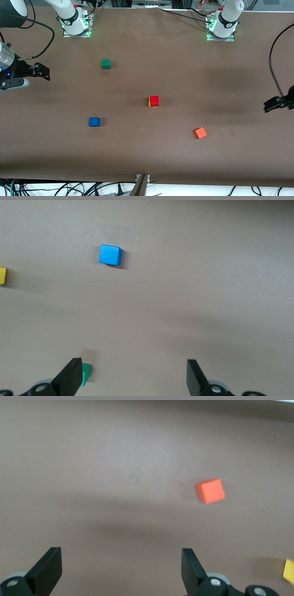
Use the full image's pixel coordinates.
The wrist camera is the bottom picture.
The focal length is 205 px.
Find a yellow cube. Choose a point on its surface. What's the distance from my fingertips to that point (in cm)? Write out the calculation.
Where the fingertips would meet: at (122, 552), depth ≈ 16.4 cm
Yellow cube: at (290, 570), depth ≈ 54.1 cm
Forward = object depth - fingertip depth = 54.1 - 16.4 = 37.7 cm
Right of the fingertips ≈ 42.4 cm
Down from the fingertips ≈ 18.9 cm
Distance = sqrt(forward^2 + right^2 + down^2) = sqrt(37.7^2 + 42.4^2 + 18.9^2) = 59.8 cm
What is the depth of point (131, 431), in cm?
55.5
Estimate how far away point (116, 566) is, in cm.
56.2
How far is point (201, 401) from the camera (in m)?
0.55
